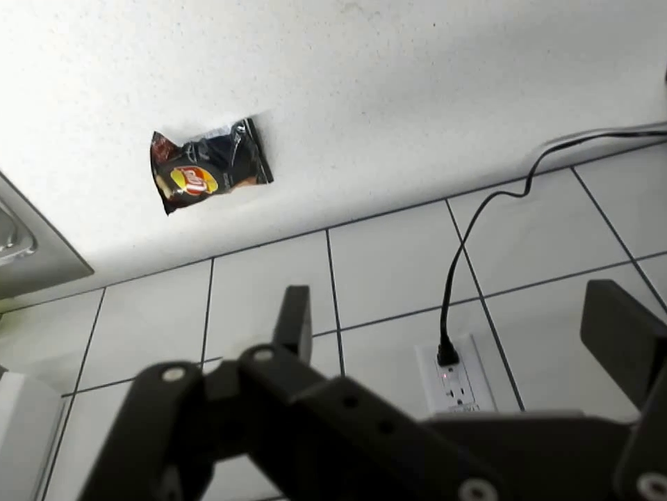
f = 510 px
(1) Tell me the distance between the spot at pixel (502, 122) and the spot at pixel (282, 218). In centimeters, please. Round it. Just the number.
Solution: 36
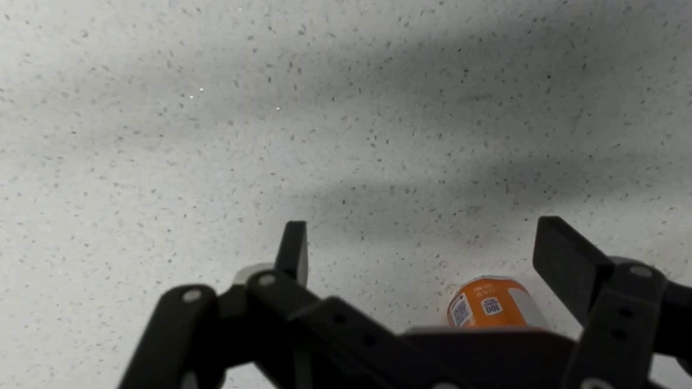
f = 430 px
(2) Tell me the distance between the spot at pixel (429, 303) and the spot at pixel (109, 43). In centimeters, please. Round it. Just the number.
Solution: 24
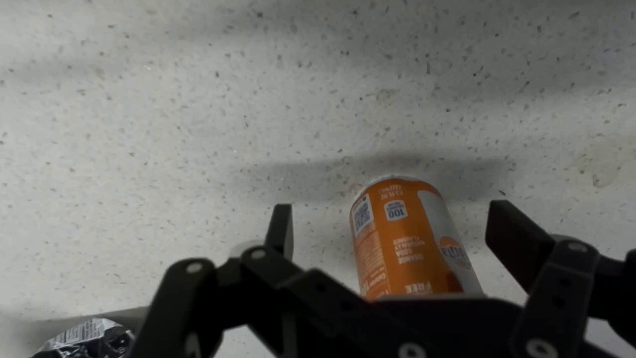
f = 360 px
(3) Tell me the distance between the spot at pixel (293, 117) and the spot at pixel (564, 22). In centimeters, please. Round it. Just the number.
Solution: 13
